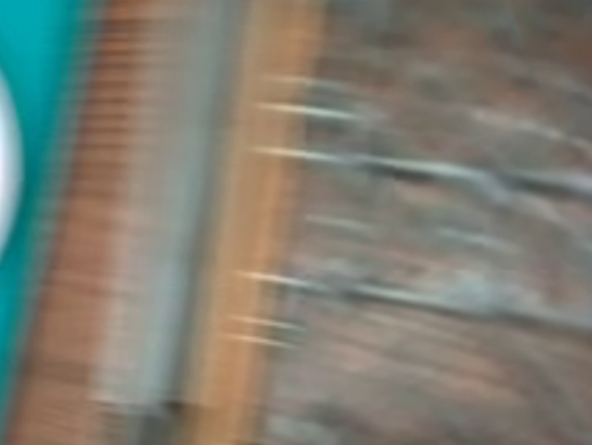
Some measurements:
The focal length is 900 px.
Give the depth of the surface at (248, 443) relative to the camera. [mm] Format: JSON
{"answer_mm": 370}

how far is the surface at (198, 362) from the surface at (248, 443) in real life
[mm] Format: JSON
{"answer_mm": 38}

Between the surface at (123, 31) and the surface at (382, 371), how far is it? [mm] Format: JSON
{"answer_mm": 193}

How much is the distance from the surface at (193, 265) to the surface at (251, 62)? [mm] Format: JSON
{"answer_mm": 93}

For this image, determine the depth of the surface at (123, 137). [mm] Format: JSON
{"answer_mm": 410}

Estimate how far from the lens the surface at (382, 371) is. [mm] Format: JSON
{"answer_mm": 372}

